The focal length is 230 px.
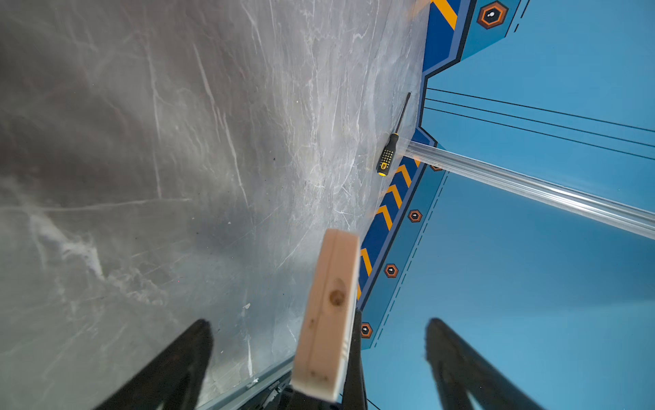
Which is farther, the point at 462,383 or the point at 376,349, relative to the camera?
the point at 376,349

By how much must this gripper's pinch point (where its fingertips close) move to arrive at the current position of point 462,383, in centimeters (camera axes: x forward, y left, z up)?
(-1.6, -5.0, -0.7)

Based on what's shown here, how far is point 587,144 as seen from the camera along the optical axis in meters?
0.530

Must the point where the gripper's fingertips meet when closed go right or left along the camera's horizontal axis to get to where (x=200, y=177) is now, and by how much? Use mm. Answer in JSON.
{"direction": "left", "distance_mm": 83}

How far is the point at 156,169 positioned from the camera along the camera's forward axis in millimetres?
137

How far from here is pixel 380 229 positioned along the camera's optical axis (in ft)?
2.714

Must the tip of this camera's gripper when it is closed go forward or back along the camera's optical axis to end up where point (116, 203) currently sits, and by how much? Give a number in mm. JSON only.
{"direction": "forward", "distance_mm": 32}

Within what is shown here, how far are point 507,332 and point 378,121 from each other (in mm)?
661

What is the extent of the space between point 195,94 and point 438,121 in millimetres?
739

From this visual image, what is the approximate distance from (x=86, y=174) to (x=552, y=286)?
0.953 metres

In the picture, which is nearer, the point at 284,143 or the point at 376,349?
the point at 284,143

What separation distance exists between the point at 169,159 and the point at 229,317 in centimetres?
18.7

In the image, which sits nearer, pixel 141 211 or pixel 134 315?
pixel 141 211

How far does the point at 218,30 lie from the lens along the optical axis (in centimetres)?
13.7

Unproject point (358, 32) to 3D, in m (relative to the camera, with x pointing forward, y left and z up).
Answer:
(0.266, -0.046, 0.182)

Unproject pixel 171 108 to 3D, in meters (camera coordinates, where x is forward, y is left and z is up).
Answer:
(0.131, 0.085, 0.050)

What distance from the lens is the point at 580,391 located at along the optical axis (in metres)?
0.560

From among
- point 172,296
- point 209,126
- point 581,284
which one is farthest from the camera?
point 581,284

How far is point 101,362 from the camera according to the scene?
15.2cm

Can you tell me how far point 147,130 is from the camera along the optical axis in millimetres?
125

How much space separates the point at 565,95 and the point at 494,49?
17.4 cm

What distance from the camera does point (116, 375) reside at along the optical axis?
165 mm

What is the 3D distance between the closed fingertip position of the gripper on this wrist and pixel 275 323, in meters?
0.315

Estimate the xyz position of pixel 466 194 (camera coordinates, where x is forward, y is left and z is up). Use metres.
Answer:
(0.778, -0.501, 0.020)

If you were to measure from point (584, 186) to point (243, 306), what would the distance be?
91.7 centimetres

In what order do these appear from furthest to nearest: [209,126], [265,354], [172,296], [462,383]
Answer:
[265,354], [172,296], [209,126], [462,383]

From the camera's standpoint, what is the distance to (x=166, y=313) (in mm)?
182
